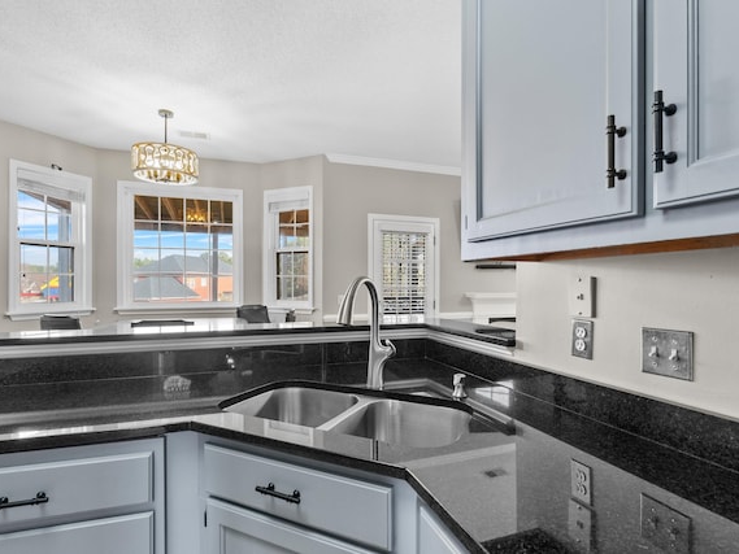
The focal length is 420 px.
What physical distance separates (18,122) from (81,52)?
1788 millimetres

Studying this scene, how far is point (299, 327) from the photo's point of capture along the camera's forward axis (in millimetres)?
1781

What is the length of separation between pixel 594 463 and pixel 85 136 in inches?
203

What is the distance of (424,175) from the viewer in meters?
5.39

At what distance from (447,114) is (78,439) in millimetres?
3629

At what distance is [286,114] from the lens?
381cm

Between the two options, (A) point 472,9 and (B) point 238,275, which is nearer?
(A) point 472,9

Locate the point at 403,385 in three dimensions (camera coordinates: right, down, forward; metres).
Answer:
(0.12, 0.39, 1.49)

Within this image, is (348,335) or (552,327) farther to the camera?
(348,335)

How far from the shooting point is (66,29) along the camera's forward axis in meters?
2.50

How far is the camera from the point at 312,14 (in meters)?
2.40

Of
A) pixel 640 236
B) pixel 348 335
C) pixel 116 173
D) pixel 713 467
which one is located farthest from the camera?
pixel 116 173

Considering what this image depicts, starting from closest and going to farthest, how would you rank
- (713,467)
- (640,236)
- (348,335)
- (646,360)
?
1. (640,236)
2. (713,467)
3. (646,360)
4. (348,335)

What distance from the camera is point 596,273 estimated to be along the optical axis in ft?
3.57

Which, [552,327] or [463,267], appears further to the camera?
[463,267]

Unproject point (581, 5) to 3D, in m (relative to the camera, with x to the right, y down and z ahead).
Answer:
(0.38, -0.49, 0.76)

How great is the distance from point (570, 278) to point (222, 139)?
4142mm

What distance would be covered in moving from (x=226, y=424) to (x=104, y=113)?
3.78m

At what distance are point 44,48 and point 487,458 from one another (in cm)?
351

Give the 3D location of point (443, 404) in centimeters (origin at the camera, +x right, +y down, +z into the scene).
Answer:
(23, 39, 129)

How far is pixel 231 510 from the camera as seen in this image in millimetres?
1055

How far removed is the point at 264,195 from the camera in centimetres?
525

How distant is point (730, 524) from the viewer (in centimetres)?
61
